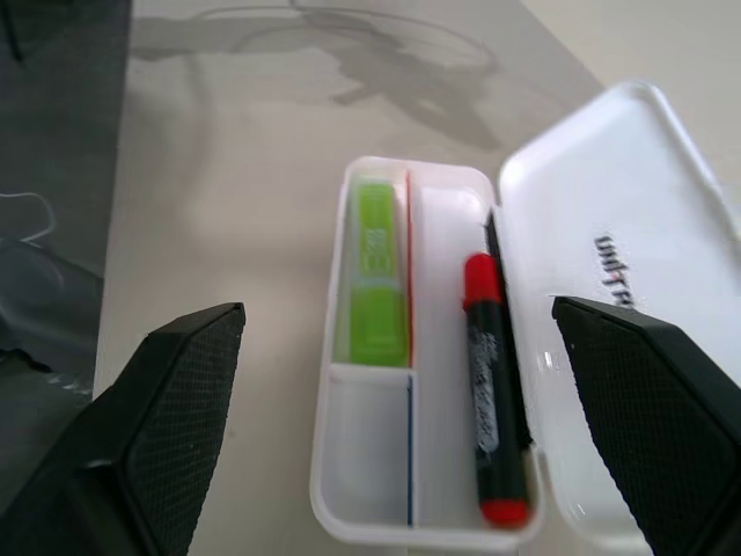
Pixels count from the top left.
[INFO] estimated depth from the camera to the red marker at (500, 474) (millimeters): 171
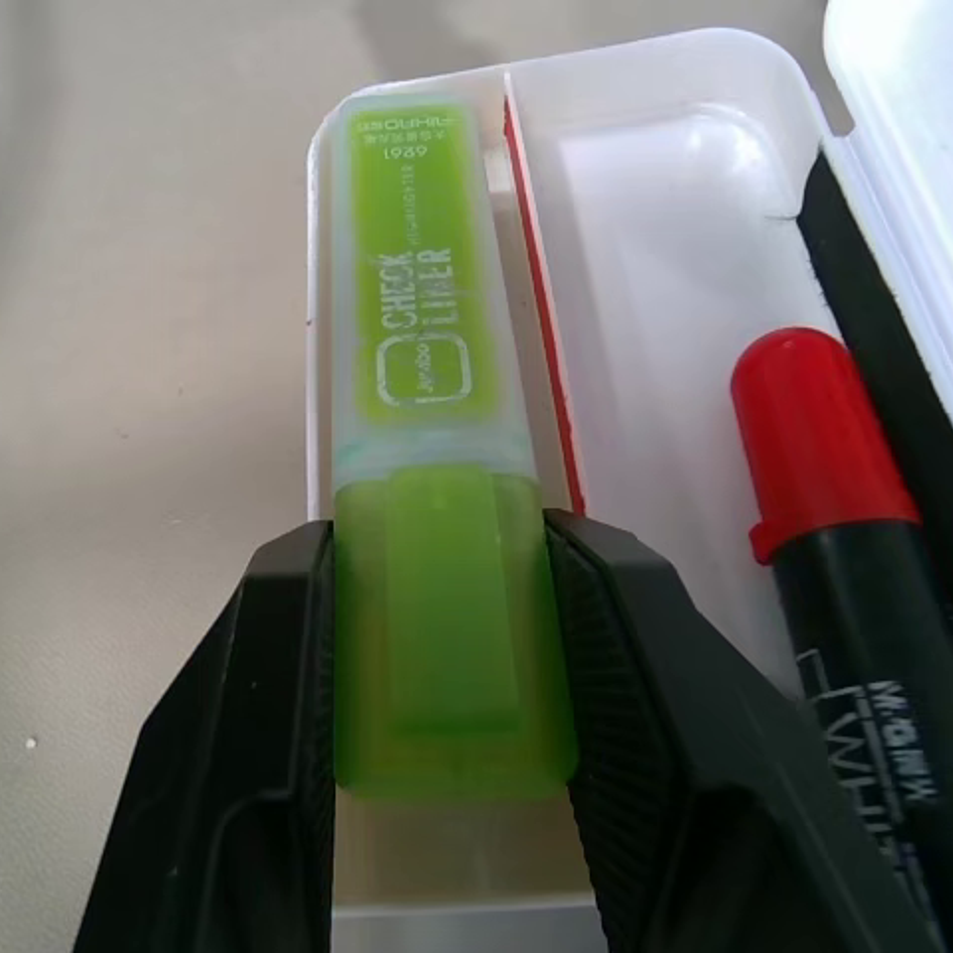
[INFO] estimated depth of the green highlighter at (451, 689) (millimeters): 78
